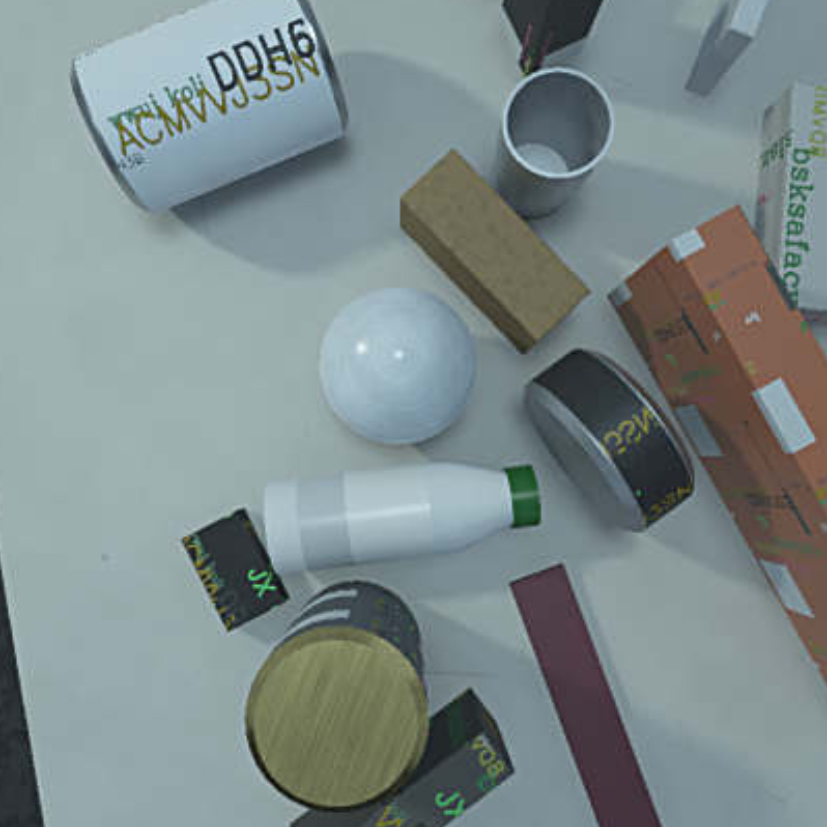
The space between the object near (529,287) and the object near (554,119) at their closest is 0.009 meters.
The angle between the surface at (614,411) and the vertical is 73 degrees.
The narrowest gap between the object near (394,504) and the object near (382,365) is 0.011 meters.
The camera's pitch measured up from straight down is 4 degrees.
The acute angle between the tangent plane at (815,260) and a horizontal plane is 0 degrees.
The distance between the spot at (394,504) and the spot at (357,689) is 0.100 meters.
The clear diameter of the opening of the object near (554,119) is 0.045 meters.
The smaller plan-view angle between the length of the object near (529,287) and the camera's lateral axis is 47 degrees.
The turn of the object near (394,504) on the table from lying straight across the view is 7 degrees.
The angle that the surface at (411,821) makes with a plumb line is 90 degrees.
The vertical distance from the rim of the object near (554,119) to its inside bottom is 0.066 meters.
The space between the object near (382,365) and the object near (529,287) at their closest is 0.017 meters.
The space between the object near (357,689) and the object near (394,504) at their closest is 0.010 meters.
